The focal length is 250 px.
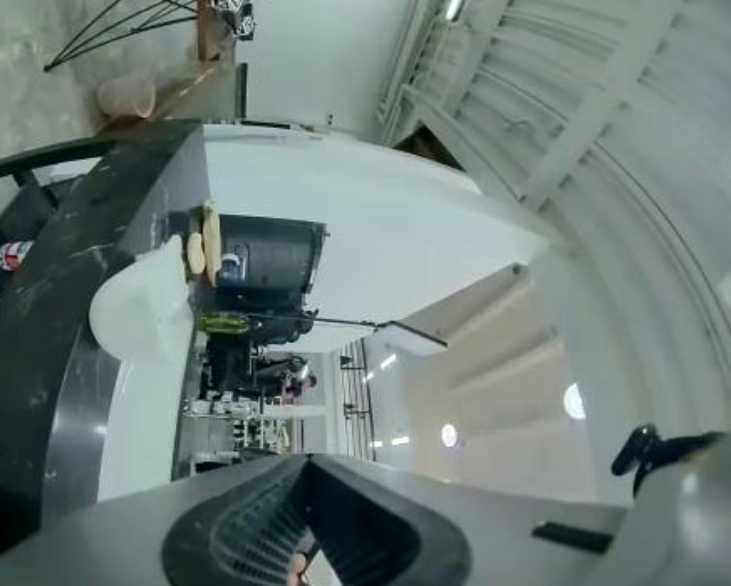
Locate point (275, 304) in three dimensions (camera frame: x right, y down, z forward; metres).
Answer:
(-0.692, 0.083, 1.883)

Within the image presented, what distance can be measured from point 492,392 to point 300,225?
240.39 inches

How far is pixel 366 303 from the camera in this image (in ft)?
10.011

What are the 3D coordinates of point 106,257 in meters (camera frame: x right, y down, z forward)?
(-0.282, -0.052, 0.193)

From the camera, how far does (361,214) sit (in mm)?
1208

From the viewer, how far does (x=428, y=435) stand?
6709 millimetres

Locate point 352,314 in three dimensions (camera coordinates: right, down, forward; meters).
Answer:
(-0.154, 0.275, 3.225)

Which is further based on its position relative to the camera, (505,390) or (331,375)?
(331,375)

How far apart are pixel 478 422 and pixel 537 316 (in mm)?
2880

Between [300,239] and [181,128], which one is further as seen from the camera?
[300,239]

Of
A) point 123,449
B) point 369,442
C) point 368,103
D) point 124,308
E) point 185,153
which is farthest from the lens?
point 369,442

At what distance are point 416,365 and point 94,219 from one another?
26.778 feet

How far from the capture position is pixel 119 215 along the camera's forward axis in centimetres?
23.1

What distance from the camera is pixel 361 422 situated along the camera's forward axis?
619.3 centimetres

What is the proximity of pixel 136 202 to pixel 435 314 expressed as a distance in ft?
25.443

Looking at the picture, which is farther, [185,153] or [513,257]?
[513,257]

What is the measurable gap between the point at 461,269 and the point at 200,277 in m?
2.876

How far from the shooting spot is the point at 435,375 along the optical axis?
7.409 meters

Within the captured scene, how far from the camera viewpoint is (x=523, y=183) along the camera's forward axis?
1.824 metres

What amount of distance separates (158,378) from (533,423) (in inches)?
247.00

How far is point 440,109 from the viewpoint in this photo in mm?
2791

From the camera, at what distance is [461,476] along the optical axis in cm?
563.2

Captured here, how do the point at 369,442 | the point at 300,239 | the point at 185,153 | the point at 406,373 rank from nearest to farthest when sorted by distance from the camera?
the point at 185,153 → the point at 300,239 → the point at 369,442 → the point at 406,373
